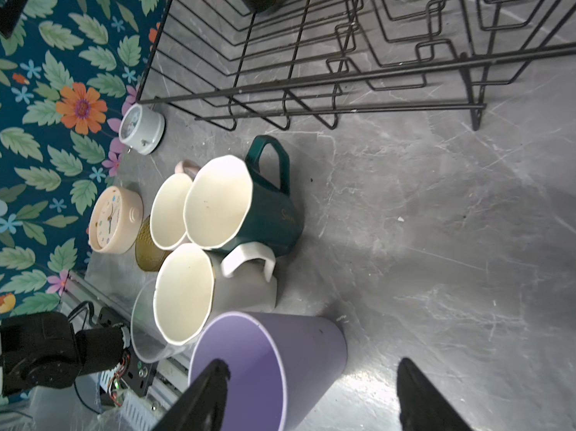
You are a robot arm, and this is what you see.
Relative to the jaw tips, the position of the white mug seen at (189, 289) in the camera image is higher.
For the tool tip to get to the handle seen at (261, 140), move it 4 cm left, 4 cm up and 19 cm forward.
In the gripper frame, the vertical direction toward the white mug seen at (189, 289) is down.
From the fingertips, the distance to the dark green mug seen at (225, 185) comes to 21 cm.
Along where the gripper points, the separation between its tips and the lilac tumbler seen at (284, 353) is 5 cm.
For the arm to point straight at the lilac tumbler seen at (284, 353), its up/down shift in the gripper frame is 5 cm down.
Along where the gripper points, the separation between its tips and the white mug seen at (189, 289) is 15 cm.
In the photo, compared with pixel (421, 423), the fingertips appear higher.
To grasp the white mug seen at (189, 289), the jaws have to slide left.
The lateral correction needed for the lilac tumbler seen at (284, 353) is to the left.
